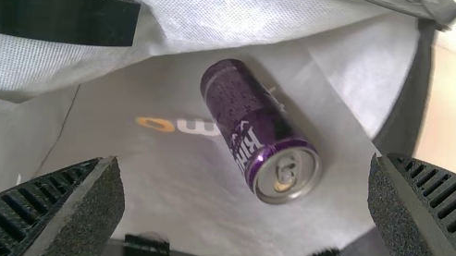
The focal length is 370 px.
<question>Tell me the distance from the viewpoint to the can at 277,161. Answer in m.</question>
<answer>That's 0.252 m.</answer>
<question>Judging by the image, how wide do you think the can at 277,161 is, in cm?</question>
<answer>Roughly 5.0 cm.</answer>
